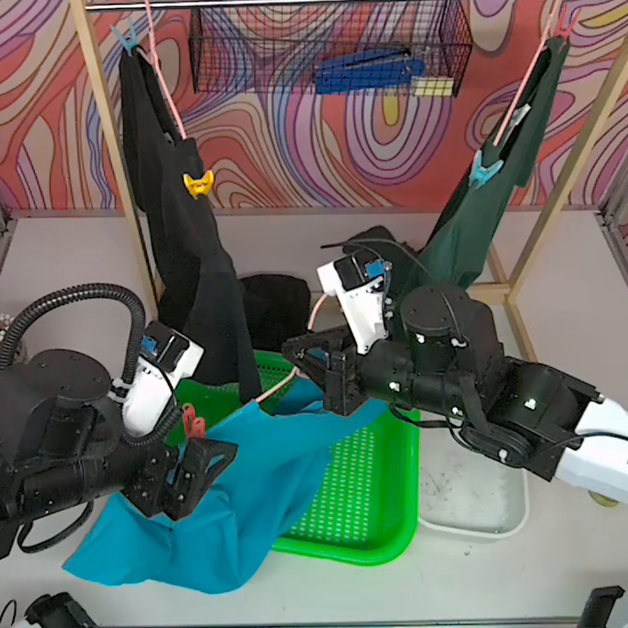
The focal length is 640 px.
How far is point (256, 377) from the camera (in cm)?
74.7
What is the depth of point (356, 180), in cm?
122.3
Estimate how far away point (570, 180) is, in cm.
86.0
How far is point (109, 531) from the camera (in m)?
0.602
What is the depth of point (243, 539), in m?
0.747
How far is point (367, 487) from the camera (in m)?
0.893
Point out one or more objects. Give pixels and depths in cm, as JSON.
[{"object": "black t-shirt", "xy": [208, 320], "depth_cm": 68.1}, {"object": "dark green t-shirt", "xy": [452, 253], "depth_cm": 67.2}, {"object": "white plastic tray", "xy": [464, 490], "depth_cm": 89.3}]
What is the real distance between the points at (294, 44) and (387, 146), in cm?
26.3
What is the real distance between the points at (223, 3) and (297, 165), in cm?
56.4
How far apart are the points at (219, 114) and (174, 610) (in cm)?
76.2
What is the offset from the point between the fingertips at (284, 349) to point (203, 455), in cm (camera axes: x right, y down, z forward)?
-6.6, 6.4, -16.9
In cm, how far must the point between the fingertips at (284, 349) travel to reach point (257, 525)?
23.7
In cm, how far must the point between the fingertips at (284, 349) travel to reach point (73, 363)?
27.6
